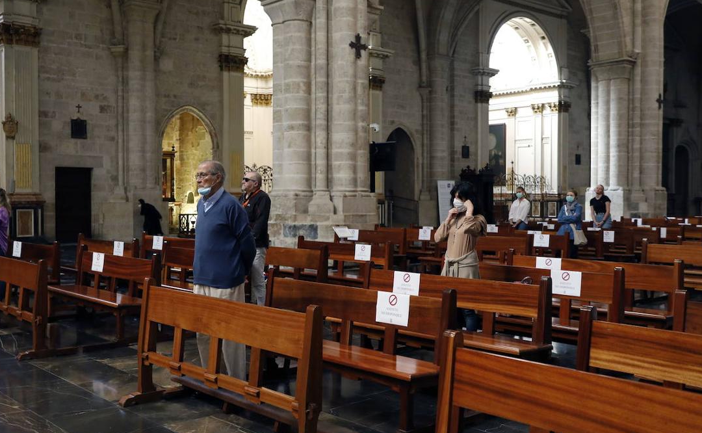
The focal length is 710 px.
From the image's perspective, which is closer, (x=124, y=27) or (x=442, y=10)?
(x=124, y=27)

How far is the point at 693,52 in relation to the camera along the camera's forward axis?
130 feet

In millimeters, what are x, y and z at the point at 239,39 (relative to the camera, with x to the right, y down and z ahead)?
(-3749, -5939, 23821)

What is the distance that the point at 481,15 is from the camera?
28.4 metres

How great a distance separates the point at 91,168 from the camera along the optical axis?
825 inches

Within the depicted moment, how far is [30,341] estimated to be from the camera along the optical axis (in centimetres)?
762

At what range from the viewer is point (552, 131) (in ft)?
106

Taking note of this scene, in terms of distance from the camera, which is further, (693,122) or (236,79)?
(693,122)

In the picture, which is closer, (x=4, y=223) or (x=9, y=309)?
(x=9, y=309)

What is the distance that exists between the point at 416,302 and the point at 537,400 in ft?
6.28

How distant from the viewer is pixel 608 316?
5772 millimetres

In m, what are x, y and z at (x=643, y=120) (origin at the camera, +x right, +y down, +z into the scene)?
(8.92, -2.92, 21.34)

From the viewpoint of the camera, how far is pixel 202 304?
4.82m

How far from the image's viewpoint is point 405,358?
4.72 metres

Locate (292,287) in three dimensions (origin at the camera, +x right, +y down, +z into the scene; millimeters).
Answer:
(-461, 564, 5614)

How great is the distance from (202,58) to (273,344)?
65.9ft

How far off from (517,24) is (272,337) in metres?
29.8

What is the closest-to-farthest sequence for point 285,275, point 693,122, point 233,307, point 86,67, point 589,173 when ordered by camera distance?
point 233,307
point 285,275
point 86,67
point 589,173
point 693,122

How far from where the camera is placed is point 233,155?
23.4 m

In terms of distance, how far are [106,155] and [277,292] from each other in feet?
56.1

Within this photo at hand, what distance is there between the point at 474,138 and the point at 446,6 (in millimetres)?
5353

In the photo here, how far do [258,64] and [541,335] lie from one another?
30442mm

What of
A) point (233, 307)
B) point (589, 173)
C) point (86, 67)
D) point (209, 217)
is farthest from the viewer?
point (589, 173)
